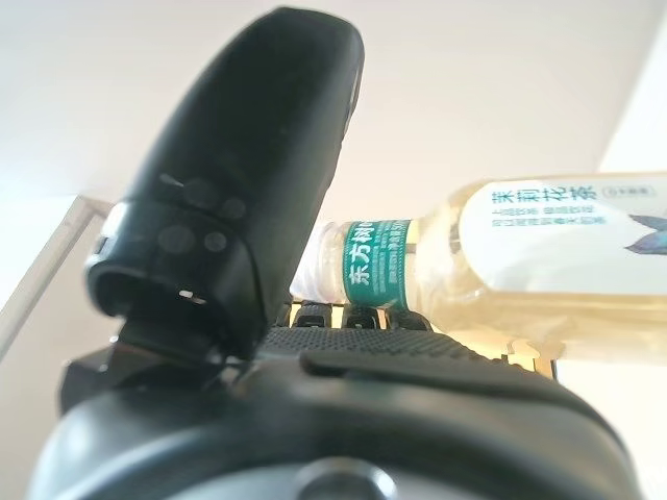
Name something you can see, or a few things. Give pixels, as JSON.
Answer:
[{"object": "bottle", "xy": [542, 244]}]

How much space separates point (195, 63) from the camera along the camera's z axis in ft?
0.944

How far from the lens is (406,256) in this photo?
0.401 ft

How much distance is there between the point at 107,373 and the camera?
51mm
